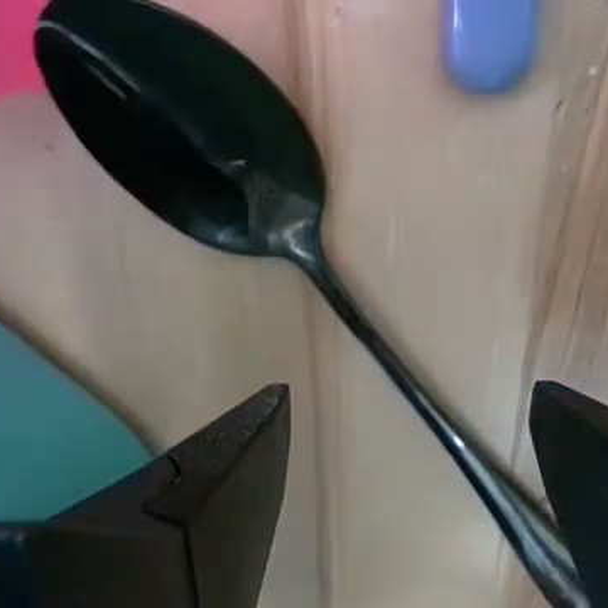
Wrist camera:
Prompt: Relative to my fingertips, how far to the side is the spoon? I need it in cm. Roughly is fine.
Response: 5 centimetres to the left, more or less.

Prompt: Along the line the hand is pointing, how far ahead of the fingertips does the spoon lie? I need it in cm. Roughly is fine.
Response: That'd be 2 centimetres.

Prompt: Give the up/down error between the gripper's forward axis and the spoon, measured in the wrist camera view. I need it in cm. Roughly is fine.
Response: The spoon is 5 centimetres up.

